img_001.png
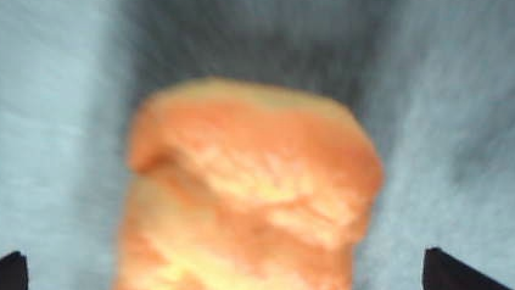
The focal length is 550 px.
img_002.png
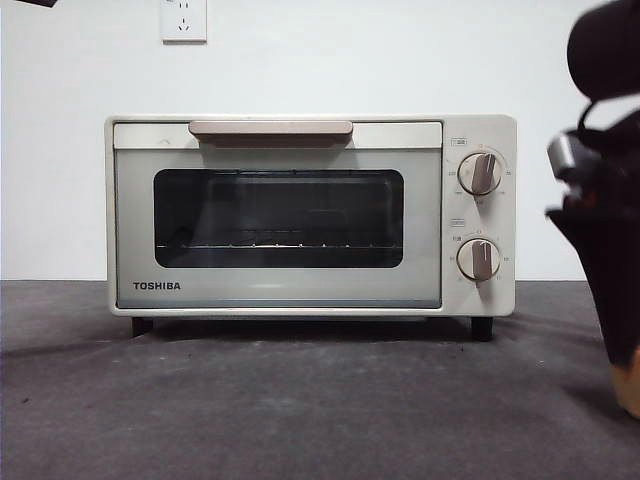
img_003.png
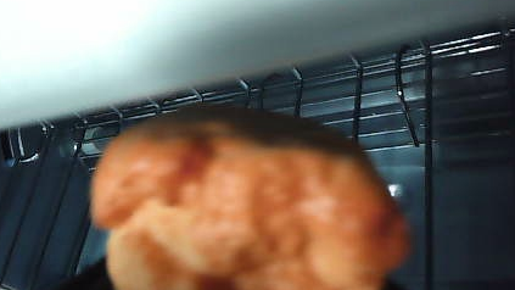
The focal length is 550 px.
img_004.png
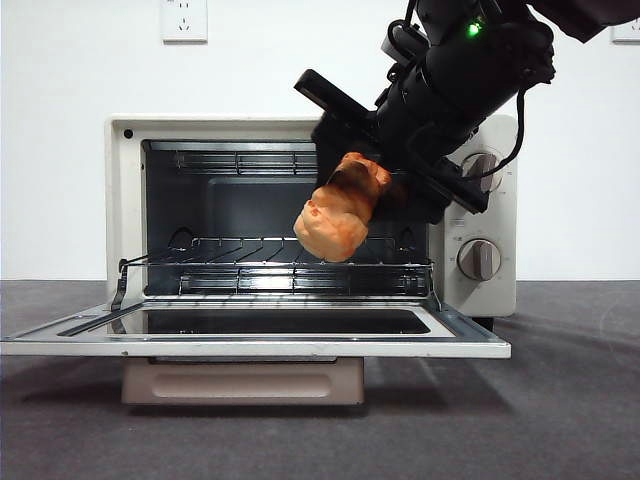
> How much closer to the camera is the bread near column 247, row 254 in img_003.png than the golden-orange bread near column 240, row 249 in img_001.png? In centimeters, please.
3.8
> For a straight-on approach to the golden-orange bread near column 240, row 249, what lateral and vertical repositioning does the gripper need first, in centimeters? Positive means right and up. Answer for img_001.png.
+0.2, +0.6
